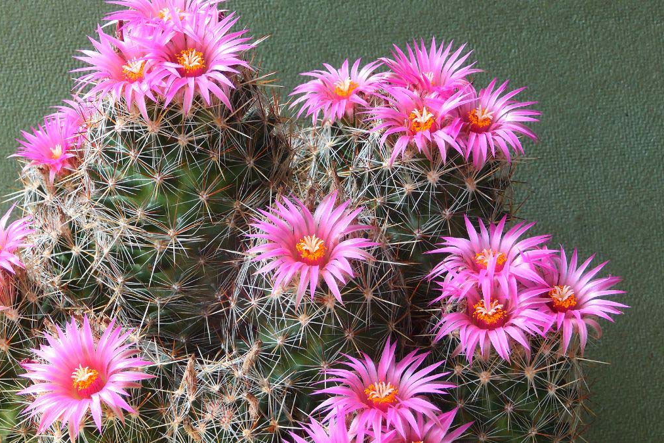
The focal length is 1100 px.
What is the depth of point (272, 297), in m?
0.29
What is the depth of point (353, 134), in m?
0.32
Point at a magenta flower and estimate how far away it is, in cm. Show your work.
Location: (81, 376)
Opposite edges: (26, 409), (130, 346)
Apparent size = sqrt((130 - 26)**2 + (409 - 346)**2) = 122 px
Real size ~ 3.1 cm
Depth = focal length * real size / apparent size = 1100 * 3.1 / 122 = 28.0 cm
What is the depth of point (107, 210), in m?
0.30
